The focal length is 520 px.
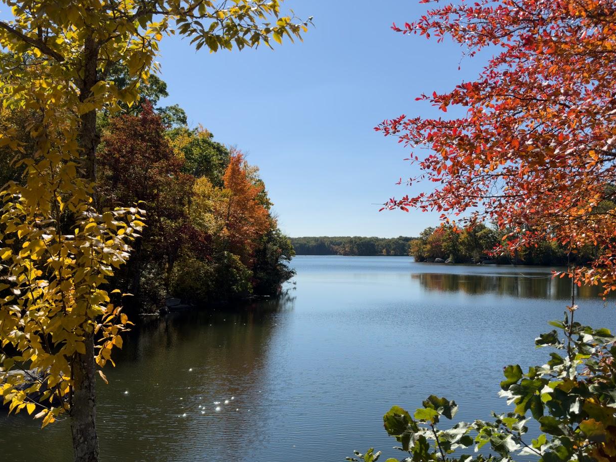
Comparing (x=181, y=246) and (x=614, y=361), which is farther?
(x=181, y=246)

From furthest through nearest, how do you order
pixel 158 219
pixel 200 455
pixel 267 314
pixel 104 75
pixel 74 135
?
1. pixel 267 314
2. pixel 158 219
3. pixel 200 455
4. pixel 104 75
5. pixel 74 135

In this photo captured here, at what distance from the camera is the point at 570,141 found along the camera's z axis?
8.17 ft

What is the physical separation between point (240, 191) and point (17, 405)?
26.3 m

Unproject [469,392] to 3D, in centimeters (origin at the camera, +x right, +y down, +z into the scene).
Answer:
(316, 317, 1001)

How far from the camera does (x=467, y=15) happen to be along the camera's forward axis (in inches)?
136

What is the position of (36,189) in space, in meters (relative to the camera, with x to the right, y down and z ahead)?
(-1.08, -0.16, 2.06)

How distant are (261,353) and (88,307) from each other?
12.3 m

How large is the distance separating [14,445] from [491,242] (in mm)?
56675

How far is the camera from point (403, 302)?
89.8 ft

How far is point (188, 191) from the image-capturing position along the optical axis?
2047 cm

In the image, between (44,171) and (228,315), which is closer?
(44,171)

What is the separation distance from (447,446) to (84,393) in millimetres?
1634

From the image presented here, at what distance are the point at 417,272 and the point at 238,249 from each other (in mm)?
37904

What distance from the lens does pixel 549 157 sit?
2.47 meters

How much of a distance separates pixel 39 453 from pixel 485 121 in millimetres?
7357

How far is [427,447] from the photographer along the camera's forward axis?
1.80 metres

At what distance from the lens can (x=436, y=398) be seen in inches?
70.7

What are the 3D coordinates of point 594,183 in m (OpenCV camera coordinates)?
(1.71, -0.28, 3.09)

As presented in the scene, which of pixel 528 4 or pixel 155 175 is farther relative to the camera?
pixel 155 175

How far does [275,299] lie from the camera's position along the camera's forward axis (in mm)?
29864

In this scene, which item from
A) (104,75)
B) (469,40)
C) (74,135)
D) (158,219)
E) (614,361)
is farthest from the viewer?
(158,219)

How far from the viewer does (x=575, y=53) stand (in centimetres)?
262
